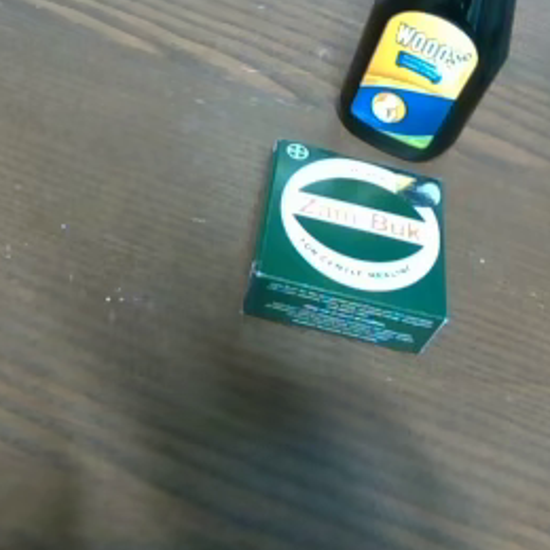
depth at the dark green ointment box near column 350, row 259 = 224 millimetres.
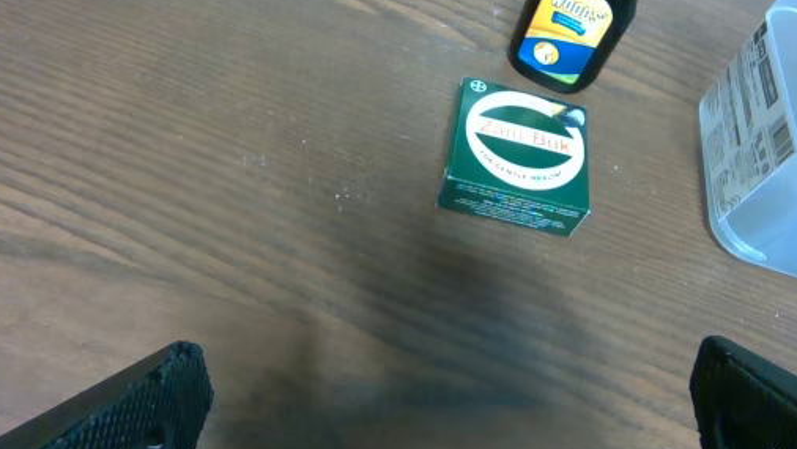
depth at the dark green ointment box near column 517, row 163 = 225 millimetres.
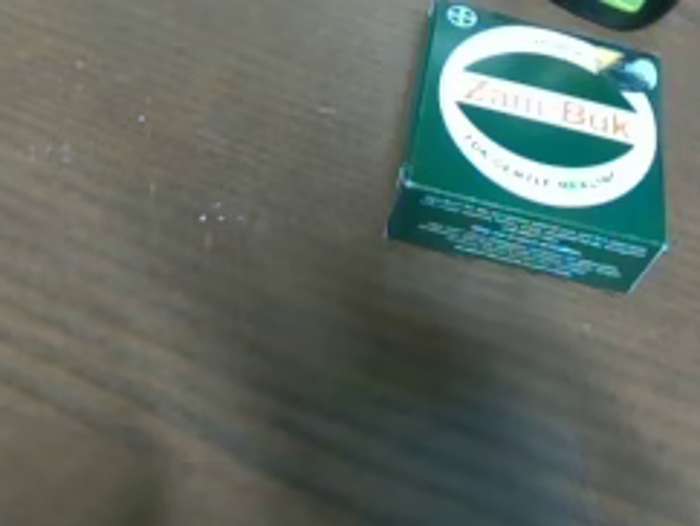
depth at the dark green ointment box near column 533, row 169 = 224 millimetres.
